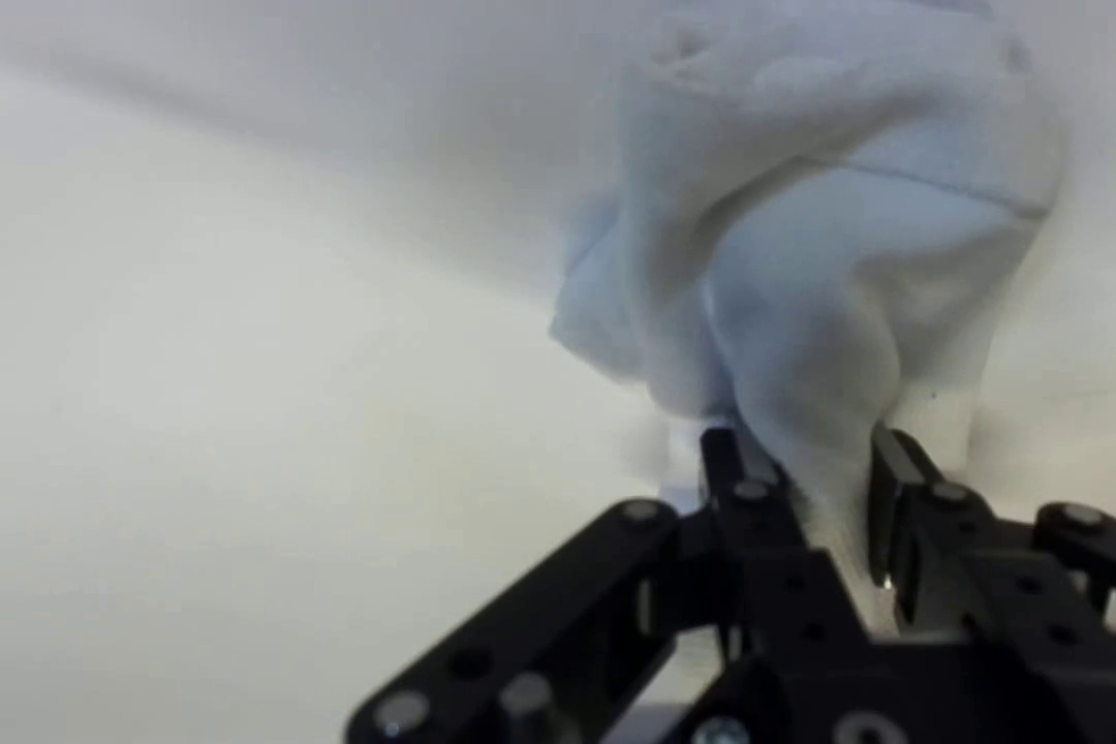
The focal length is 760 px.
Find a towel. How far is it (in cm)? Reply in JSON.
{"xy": [806, 239], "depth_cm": 15.3}
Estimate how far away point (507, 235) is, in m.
0.16
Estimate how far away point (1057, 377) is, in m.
0.22
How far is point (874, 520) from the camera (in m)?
0.14
